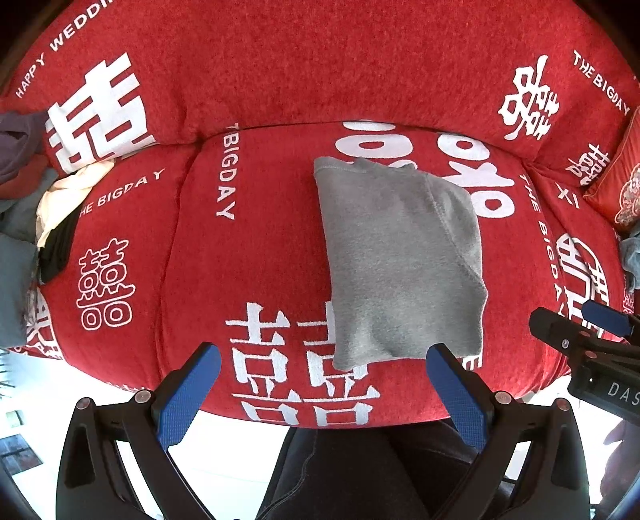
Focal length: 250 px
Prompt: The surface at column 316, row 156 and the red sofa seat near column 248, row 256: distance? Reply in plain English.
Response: distance from the surface at column 316, row 156 to the red sofa seat near column 248, row 256 is roughly 204 millimetres

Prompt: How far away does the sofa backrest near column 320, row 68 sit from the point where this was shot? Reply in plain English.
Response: The distance between the lens and the sofa backrest near column 320, row 68 is 275 millimetres.

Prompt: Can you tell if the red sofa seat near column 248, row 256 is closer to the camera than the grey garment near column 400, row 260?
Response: No.

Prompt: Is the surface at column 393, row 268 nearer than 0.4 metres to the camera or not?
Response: Yes.

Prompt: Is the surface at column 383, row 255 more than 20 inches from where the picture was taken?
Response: No.

